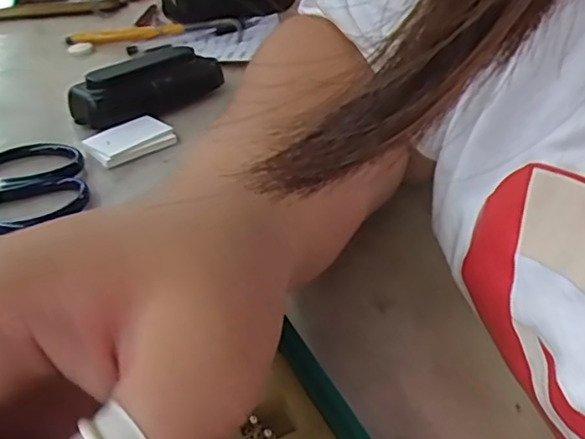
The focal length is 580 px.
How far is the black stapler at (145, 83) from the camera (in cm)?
40.4
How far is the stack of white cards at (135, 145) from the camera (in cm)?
37.0
